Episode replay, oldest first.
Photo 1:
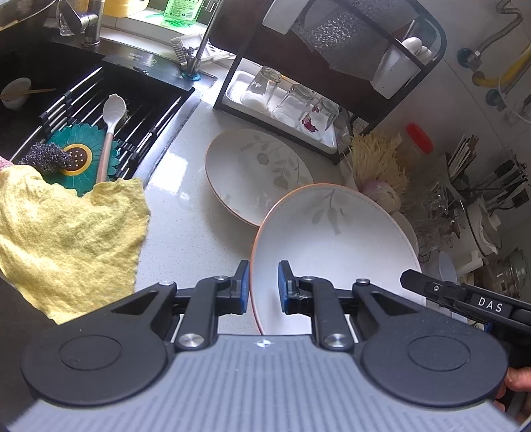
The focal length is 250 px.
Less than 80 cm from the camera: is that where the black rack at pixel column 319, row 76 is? Yes.
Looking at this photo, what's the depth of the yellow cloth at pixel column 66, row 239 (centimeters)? About 21.6 cm.
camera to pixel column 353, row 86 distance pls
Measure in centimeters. About 44.6 cm.
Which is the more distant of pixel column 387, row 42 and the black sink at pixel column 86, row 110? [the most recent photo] The black sink at pixel column 86, row 110.
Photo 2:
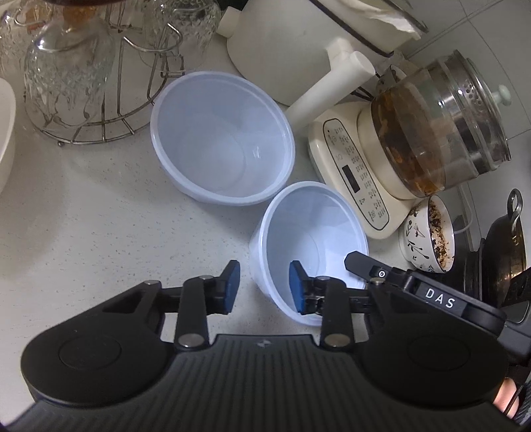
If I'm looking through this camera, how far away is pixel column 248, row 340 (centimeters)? About 6.0 cm.
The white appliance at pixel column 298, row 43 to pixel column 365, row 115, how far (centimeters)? About 13.5 cm.
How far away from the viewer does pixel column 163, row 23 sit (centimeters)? About 13.1 cm.
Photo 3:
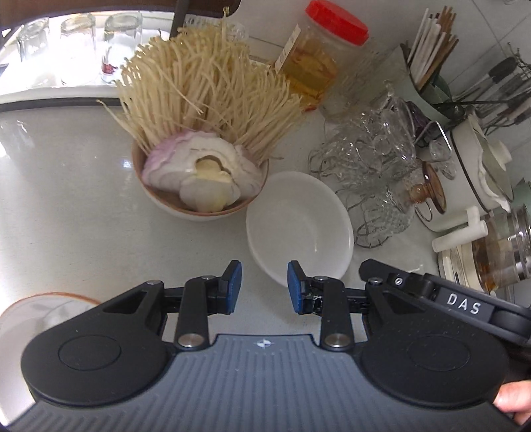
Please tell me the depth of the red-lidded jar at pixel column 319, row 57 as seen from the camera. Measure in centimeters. About 28.1 cm.
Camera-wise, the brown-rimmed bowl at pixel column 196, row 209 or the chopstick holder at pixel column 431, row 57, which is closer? The brown-rimmed bowl.
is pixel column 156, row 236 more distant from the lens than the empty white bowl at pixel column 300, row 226 No.
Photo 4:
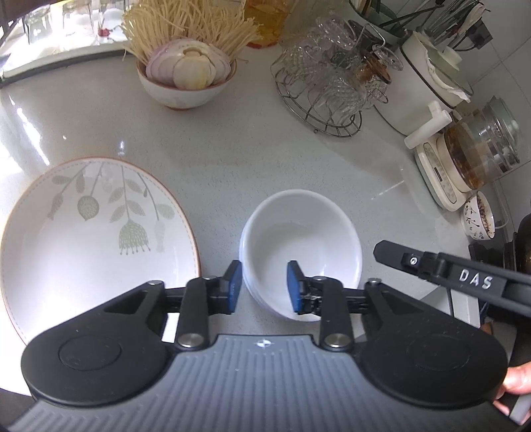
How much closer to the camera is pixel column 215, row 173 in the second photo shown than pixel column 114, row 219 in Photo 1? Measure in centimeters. 4.4 cm.
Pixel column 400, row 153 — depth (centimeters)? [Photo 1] About 56.3 cm.
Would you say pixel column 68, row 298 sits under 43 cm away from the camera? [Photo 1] Yes.
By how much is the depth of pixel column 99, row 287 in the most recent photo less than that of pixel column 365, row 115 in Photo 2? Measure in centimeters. 10.4 cm.
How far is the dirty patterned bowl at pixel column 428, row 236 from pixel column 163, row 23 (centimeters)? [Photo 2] About 36.2 cm.
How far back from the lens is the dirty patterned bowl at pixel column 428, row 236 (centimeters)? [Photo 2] About 27.5 cm.
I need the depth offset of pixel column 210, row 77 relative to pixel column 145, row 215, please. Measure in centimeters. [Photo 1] About 21.1 cm.
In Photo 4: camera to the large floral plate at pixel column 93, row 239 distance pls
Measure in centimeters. About 18.8 cm.
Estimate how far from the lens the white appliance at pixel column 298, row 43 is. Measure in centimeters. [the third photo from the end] About 19.4 cm.
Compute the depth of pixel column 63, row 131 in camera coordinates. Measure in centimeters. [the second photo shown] About 14.7 cm.
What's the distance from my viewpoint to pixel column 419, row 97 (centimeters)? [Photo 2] About 21.3 cm.
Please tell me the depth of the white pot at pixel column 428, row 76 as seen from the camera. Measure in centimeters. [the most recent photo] About 32.6 cm.
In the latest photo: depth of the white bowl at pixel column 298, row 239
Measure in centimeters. About 23.7 cm.
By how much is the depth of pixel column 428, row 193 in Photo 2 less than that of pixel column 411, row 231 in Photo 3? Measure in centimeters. 11.1 cm.
